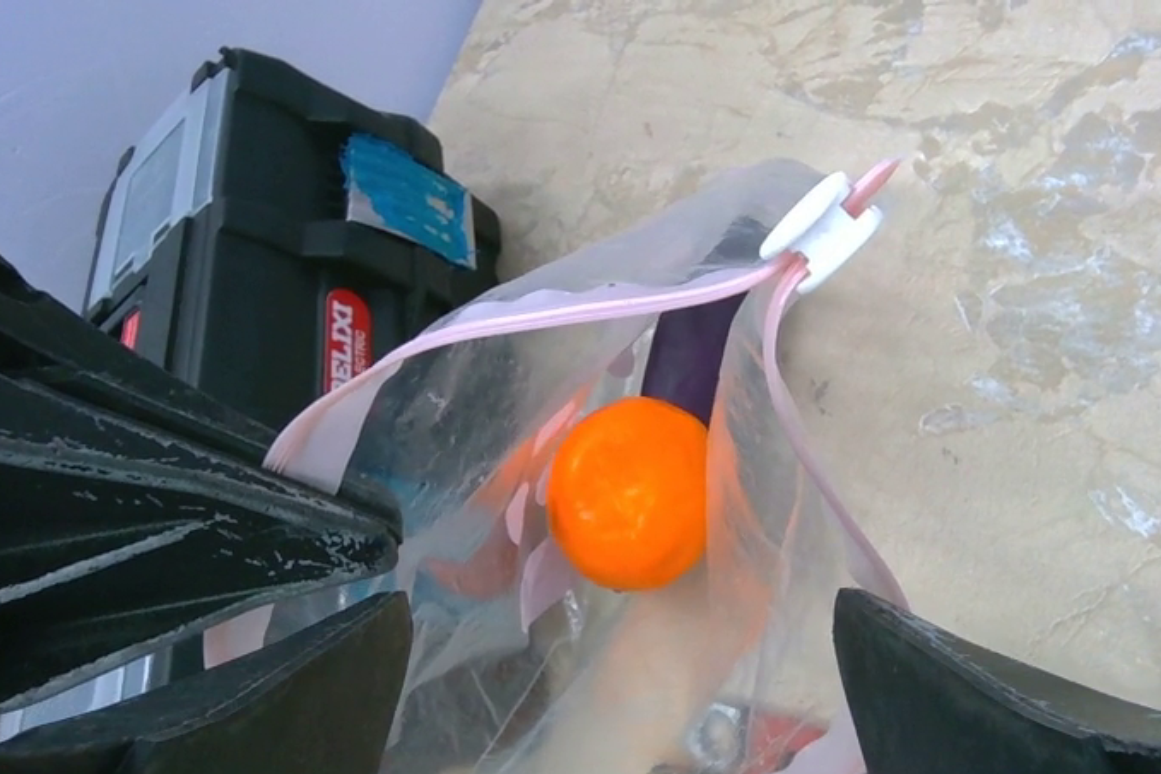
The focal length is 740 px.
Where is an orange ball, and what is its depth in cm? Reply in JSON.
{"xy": [626, 477], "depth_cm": 30.5}
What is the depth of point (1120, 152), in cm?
32.0
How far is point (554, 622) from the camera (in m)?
0.418
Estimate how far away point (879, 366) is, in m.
0.357
